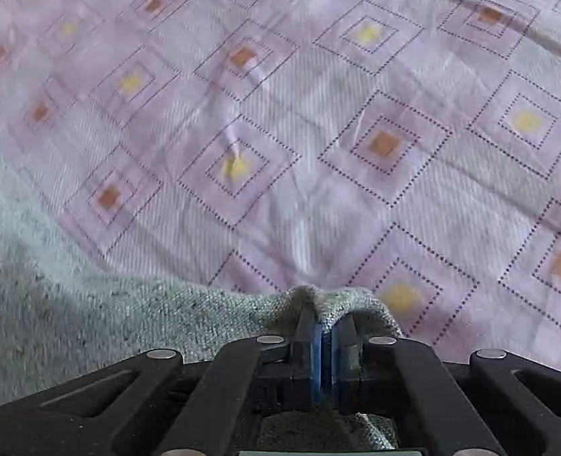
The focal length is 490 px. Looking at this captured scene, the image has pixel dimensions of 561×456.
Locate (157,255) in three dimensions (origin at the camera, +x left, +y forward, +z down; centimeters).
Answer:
(4.6, 18.1, 1.0)

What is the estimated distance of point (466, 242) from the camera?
0.512 ft

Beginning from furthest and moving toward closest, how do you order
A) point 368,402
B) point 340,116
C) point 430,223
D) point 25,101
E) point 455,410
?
point 25,101, point 340,116, point 430,223, point 368,402, point 455,410

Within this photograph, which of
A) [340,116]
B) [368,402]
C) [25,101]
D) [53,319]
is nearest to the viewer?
[368,402]

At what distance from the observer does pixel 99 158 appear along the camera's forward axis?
0.682 feet

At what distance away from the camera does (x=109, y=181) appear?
20.1 cm

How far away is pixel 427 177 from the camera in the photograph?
0.554 ft

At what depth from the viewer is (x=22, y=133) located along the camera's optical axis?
230 mm

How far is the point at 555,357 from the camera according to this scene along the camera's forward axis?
0.13 metres

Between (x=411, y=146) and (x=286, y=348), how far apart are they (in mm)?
103

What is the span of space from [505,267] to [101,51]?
0.721 ft

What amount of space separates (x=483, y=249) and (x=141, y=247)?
0.12 m

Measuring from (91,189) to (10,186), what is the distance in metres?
0.04

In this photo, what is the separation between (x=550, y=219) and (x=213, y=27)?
0.576 feet

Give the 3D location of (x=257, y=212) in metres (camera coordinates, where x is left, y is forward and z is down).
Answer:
(0.008, 0.178, -0.006)

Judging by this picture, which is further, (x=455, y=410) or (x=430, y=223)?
(x=430, y=223)

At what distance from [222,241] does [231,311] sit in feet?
0.15

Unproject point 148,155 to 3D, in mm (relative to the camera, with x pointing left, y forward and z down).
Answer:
(55, 202, -30)

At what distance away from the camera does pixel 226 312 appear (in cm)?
13.5

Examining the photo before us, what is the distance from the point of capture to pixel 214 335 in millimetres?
133

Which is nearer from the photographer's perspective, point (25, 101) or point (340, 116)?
point (340, 116)

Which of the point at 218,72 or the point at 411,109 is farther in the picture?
the point at 218,72

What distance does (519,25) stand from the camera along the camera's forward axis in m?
0.19
